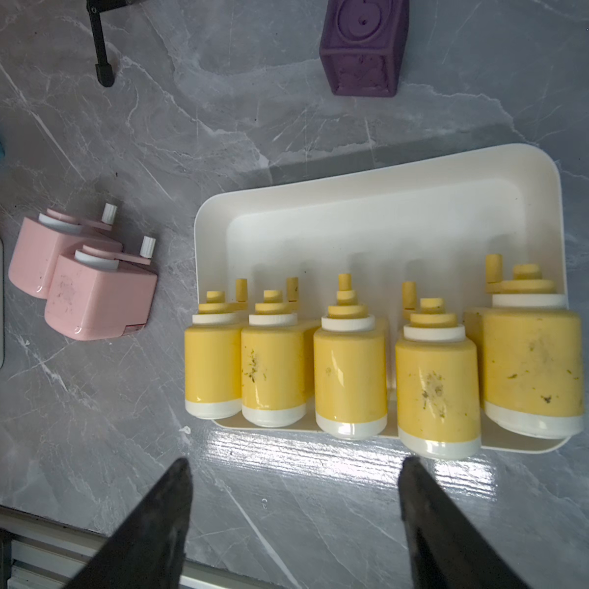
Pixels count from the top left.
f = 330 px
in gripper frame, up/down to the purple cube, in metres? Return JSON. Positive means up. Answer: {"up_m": 0.138}
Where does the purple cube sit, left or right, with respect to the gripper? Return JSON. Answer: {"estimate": "right"}
